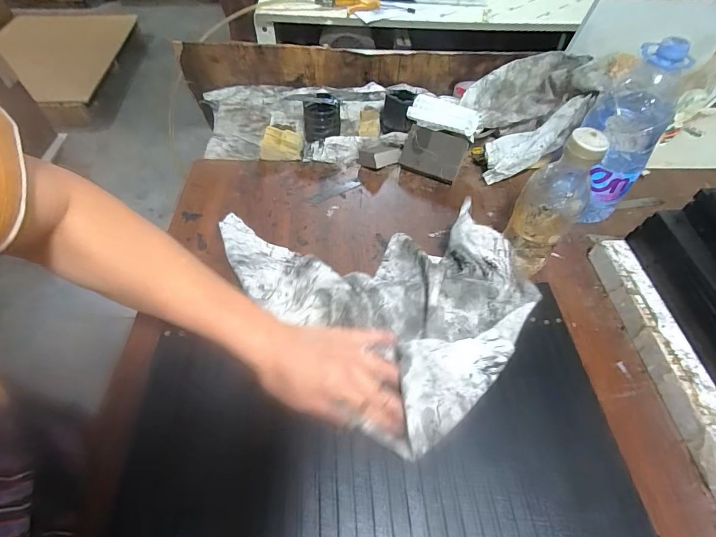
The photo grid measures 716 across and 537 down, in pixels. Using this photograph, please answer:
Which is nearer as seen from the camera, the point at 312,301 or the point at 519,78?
the point at 312,301

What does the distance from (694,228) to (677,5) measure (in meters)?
0.429

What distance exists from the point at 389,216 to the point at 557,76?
1.246 feet

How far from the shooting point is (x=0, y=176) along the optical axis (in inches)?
9.92

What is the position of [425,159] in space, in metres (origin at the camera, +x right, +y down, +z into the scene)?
(0.115, -0.182, 0.661)

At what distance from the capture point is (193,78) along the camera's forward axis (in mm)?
832

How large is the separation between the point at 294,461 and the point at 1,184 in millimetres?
298

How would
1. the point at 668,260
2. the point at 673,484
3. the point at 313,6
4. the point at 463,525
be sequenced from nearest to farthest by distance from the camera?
the point at 463,525, the point at 673,484, the point at 668,260, the point at 313,6

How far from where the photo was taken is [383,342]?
422mm

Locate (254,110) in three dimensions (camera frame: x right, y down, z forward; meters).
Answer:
(-0.206, -0.318, 0.815)

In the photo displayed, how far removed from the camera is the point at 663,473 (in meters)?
0.394

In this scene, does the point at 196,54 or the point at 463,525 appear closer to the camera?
the point at 463,525

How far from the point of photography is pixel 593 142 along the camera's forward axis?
0.389 m

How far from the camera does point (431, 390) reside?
0.372 m

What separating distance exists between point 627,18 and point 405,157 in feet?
1.419

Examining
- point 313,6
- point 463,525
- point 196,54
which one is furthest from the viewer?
point 313,6

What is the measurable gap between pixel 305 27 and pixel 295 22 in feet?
0.096

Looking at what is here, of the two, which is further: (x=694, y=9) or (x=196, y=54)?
(x=196, y=54)

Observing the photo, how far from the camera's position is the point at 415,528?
32.8 centimetres

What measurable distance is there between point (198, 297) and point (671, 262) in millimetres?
538

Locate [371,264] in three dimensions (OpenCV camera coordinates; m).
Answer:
(0.021, -0.005, 0.554)

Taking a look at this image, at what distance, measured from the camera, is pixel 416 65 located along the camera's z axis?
0.799 m

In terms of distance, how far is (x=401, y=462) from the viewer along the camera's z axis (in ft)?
1.164
